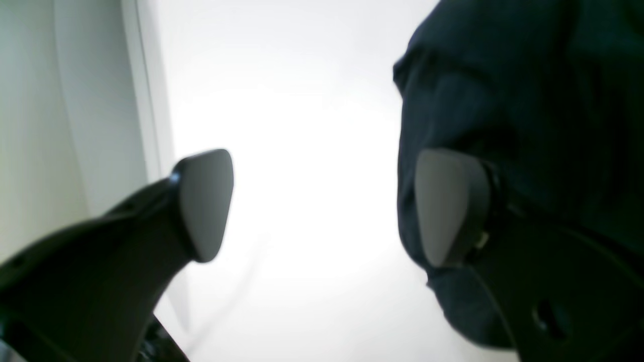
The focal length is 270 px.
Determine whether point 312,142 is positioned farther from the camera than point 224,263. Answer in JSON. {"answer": false}
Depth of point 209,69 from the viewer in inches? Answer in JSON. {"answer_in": 12.3}
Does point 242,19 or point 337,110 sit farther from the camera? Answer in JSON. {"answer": "point 242,19"}
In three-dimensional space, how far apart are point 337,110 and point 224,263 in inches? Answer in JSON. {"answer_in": 12.8}
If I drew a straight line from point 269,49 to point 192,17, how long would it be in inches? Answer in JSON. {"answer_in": 5.5}
